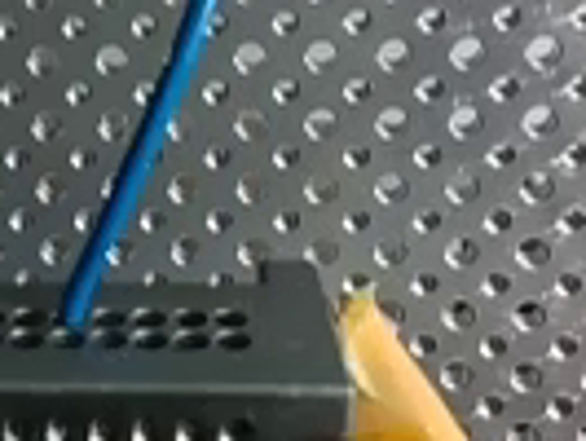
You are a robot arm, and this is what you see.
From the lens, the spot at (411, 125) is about 39 cm away.
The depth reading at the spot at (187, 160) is 39 cm.
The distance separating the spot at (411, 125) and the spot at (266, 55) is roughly 5 cm.
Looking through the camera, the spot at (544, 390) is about 42 cm away.
